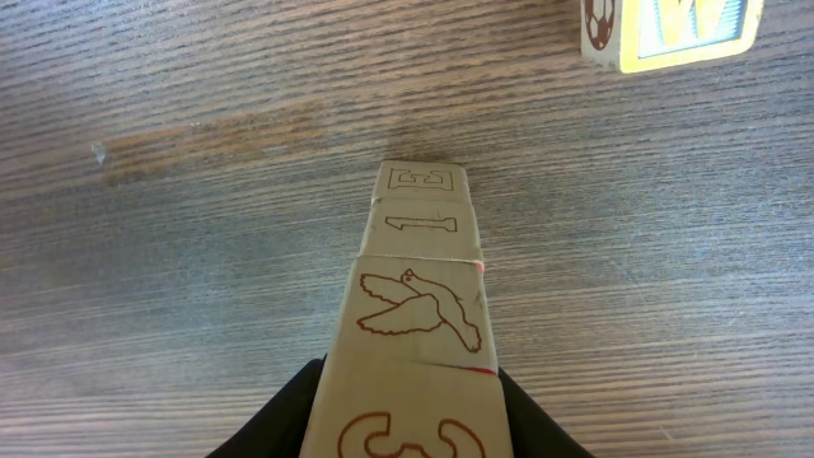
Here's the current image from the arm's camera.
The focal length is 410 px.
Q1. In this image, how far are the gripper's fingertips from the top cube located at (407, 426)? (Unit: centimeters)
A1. 3.4

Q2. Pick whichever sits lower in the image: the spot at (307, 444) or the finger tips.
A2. The spot at (307, 444)

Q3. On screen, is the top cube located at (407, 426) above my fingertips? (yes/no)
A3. No

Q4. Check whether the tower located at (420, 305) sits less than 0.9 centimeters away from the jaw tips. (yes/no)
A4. No

